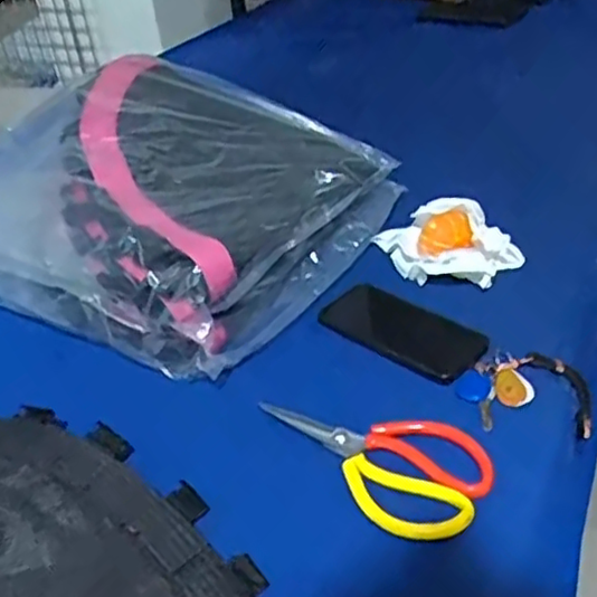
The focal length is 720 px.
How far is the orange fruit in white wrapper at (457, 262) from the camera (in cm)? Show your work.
Edge pixels: (398, 273), (485, 215)
Actual span ~ 11.7 cm
Span in the image = sqrt((485 - 398)**2 + (273 - 215)**2) = 105 px
Depth = focal length * actual span / span in the image = 720 * 11.7 / 105 = 80.2 cm
